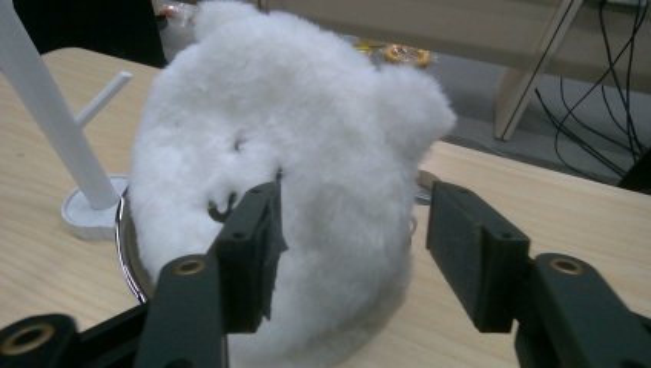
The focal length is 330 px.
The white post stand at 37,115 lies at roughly 201 millimeters from the camera.
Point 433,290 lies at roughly 236 millimeters from the camera.
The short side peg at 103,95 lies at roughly 217 millimeters from the camera.
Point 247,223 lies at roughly 74 millimeters from the camera.
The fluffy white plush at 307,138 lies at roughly 117 millimeters from the camera.
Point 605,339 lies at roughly 48 millimeters from the camera.
